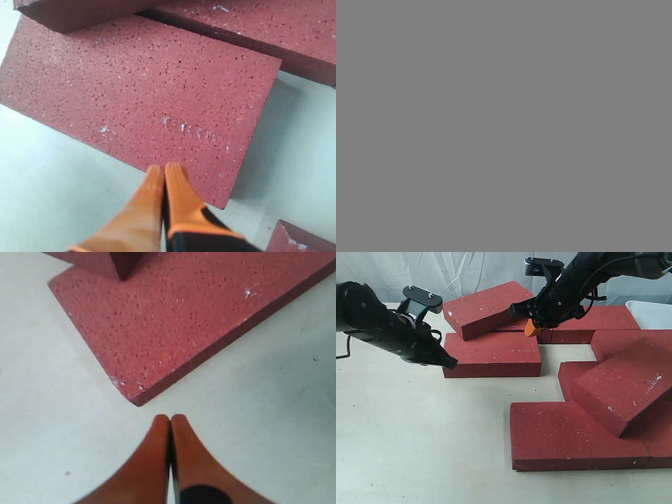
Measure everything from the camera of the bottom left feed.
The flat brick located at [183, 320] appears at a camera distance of 186 mm.
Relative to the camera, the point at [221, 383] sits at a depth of 231 mm.
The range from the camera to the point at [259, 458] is 216 mm.
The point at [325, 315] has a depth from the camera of 243 mm.
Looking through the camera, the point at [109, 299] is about 193 mm away.
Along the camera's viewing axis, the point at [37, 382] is 236 mm out.
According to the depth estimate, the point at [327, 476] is 212 mm from the camera.
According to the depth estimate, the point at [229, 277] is 192 mm from the camera.
